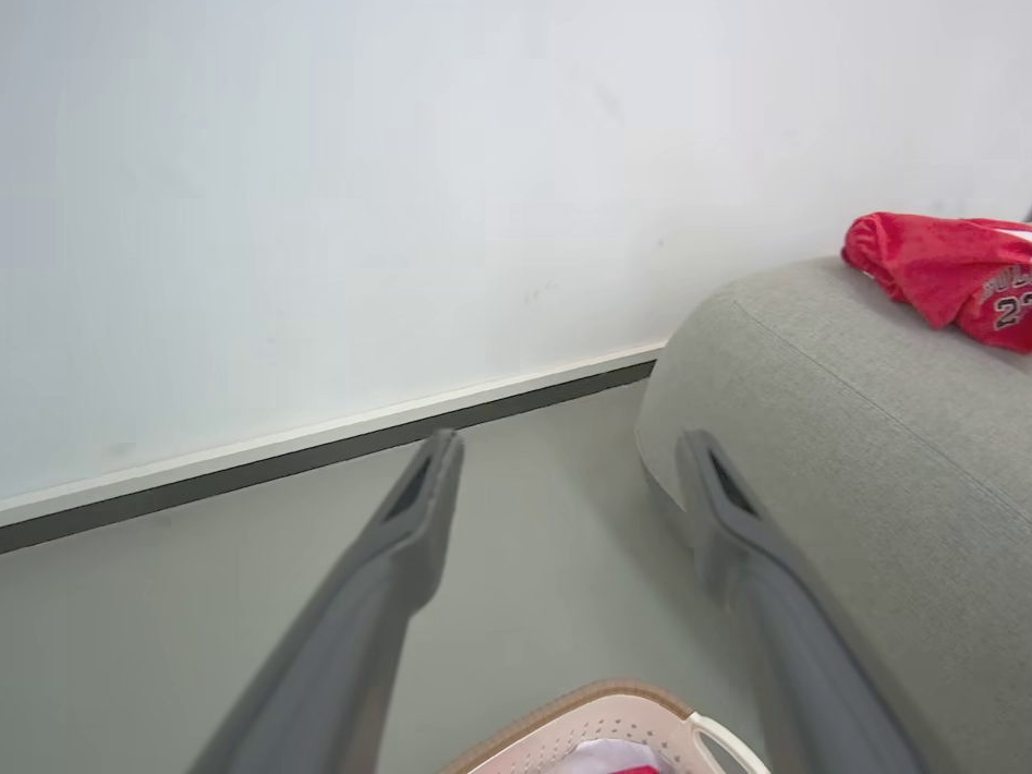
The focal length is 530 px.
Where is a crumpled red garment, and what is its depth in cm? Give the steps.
Location: (970, 279)
Edge pixels: (952, 324), (978, 218)
Span in the image = sqrt((978 - 952)^2 + (324 - 218)^2) = 109 px
True span ≈ 8.6 cm
Depth = focal length * true span / span in the image = 530 * 8.6 / 109 = 41.8 cm
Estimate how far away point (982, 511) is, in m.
0.356
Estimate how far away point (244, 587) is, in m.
0.569
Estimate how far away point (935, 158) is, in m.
0.966
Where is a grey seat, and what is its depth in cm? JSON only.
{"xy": [948, 511], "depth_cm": 36.7}
